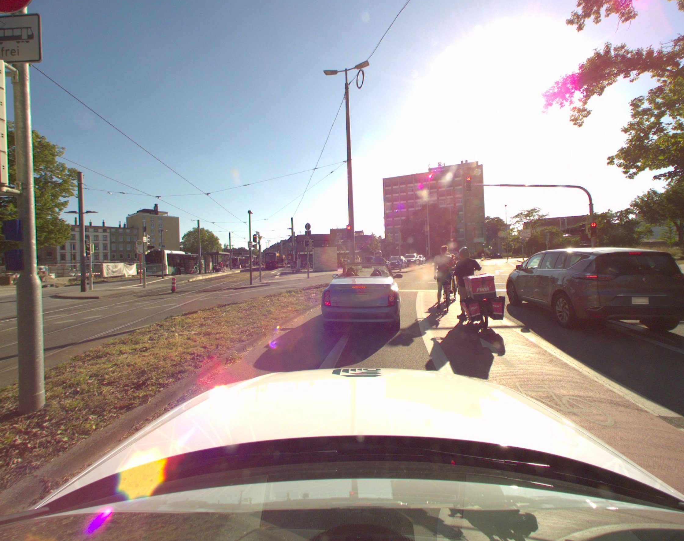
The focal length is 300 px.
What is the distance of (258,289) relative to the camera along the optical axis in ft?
53.5

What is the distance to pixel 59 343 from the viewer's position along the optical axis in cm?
641

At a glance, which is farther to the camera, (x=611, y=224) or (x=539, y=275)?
(x=611, y=224)

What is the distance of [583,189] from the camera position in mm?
16015

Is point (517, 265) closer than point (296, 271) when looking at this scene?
Yes

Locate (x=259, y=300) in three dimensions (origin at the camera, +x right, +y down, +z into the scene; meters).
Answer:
(-2.64, 0.94, 9.75)

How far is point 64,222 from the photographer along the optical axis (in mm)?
42948

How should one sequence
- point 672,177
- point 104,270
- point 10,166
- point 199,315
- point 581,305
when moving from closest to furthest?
point 10,166, point 581,305, point 199,315, point 672,177, point 104,270

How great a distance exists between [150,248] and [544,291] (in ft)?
76.5

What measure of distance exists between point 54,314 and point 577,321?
50.5 feet

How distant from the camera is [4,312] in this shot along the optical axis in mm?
11902

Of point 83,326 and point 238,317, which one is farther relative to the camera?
point 83,326

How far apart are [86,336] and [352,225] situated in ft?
39.7

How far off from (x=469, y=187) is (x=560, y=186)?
17.1ft

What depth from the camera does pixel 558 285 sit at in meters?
6.24

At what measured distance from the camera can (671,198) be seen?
13207 millimetres

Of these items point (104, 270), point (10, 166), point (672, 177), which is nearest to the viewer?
point (10, 166)

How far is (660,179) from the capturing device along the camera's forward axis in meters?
13.0

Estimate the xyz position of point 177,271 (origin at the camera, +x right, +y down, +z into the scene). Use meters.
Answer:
(-20.57, 0.09, 37.97)

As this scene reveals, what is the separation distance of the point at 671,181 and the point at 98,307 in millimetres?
25366

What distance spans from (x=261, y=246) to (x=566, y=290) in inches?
645

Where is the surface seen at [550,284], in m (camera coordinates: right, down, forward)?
(4.73, 0.30, 6.56)

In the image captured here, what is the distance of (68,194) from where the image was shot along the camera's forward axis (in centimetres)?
4402
